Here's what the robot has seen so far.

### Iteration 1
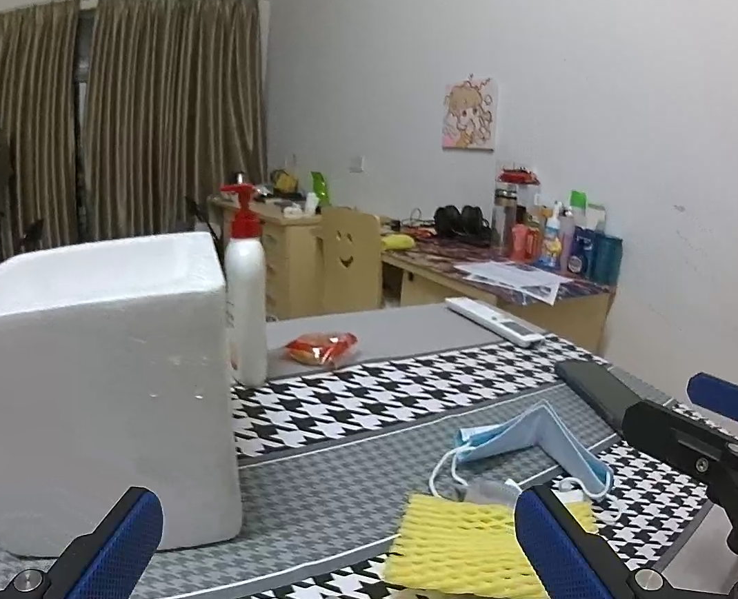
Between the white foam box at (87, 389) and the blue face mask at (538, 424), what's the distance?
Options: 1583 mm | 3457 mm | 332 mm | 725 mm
332 mm
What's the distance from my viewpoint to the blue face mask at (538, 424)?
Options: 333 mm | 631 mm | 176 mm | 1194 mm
333 mm
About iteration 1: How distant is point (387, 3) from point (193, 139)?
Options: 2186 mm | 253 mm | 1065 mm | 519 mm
2186 mm

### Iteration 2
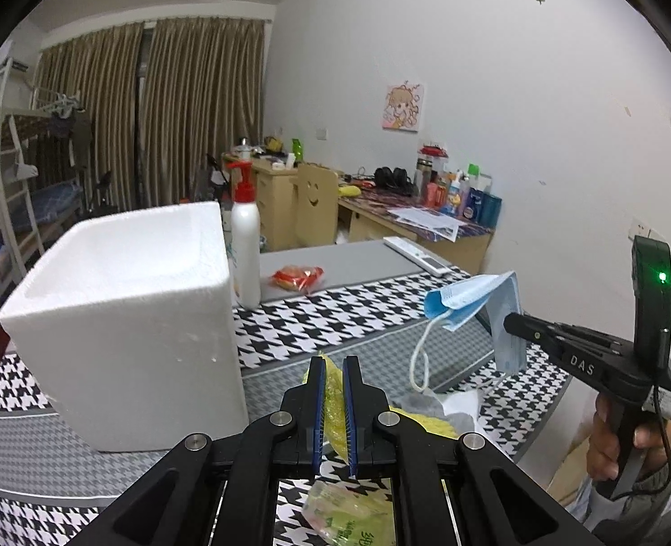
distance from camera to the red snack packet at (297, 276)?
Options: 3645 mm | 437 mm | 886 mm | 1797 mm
437 mm
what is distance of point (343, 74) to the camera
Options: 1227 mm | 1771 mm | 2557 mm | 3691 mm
1771 mm
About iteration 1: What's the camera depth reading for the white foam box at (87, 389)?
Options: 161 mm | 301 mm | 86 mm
161 mm
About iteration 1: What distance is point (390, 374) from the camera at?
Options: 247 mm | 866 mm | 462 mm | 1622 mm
462 mm
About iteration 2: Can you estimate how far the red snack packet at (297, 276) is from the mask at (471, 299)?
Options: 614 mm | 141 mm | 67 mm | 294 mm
294 mm
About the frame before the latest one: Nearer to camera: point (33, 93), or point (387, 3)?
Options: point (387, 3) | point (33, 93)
point (387, 3)
